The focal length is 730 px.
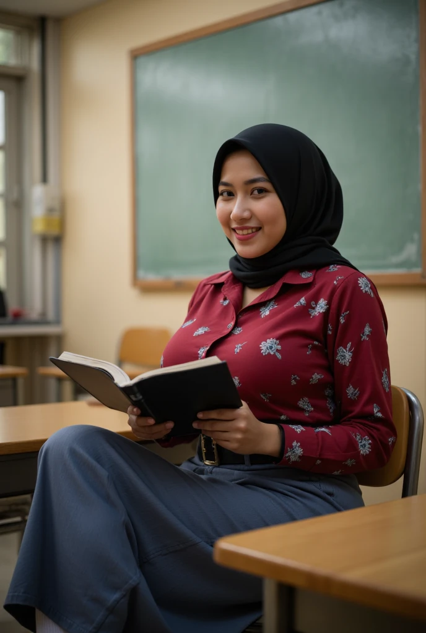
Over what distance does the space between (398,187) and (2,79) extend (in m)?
3.35

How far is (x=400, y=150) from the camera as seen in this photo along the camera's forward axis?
2973 millimetres

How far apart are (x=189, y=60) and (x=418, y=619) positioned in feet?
12.6

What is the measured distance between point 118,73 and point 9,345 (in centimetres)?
200

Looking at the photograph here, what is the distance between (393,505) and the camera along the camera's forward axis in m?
1.05

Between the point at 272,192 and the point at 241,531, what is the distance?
29.0 inches

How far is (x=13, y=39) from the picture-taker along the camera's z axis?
5.20 meters

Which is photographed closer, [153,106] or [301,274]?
[301,274]

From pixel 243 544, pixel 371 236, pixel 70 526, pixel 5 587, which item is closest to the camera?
pixel 243 544

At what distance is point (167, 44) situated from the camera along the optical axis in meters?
4.17

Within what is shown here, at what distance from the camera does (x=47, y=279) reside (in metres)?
5.23

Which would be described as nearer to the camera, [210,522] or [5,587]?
[210,522]

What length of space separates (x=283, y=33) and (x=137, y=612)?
9.91 feet

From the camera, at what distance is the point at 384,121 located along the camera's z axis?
3037 mm

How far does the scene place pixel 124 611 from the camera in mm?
1103

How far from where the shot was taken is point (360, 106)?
3.15 m

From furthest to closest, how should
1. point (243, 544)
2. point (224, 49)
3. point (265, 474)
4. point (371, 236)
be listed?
point (224, 49) → point (371, 236) → point (265, 474) → point (243, 544)

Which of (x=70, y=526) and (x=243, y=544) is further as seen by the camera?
(x=70, y=526)

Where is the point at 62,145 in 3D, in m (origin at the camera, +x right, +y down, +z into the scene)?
(-1.07, -1.21, 5.15)

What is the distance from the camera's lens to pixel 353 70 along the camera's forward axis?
3176mm

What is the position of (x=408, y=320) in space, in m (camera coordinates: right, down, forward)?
(0.80, 0.02, 2.96)

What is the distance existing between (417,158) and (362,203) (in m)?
0.33

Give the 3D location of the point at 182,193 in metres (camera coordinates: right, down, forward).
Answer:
(-0.17, -0.70, 4.16)
